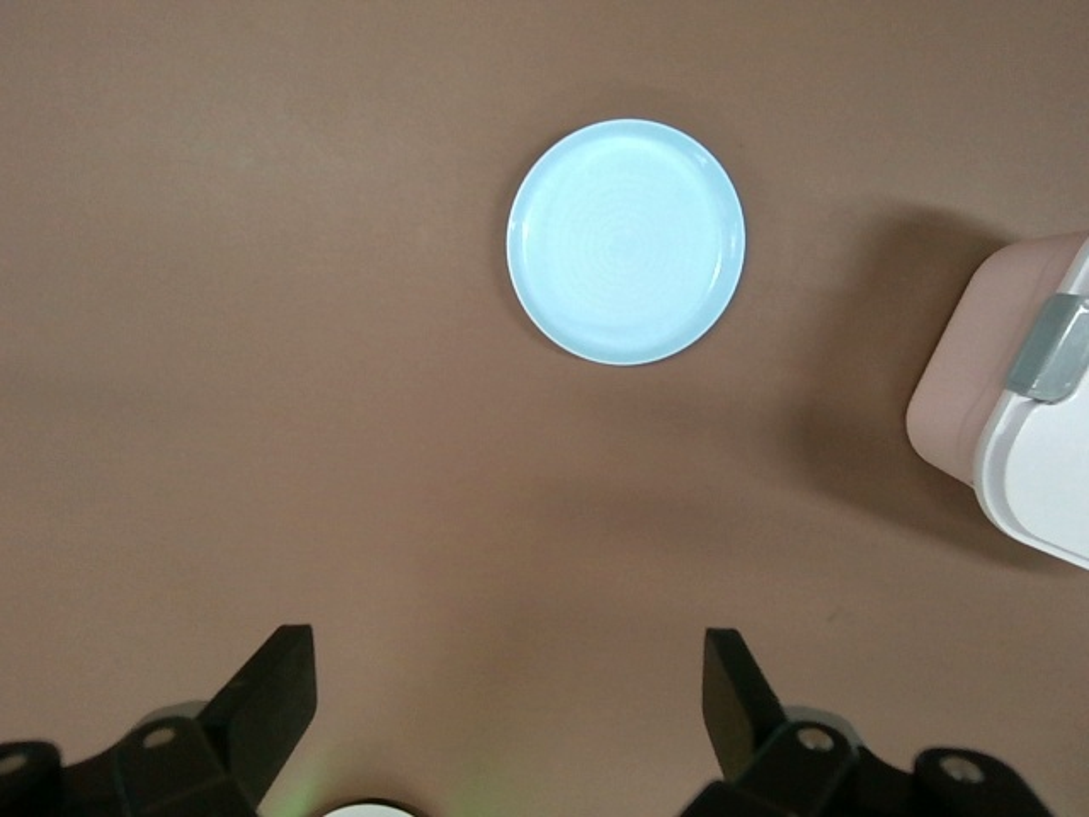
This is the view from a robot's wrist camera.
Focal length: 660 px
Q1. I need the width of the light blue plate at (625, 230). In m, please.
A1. I'd put it at 0.187 m.

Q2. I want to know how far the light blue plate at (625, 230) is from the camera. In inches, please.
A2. Close to 20.6 in.

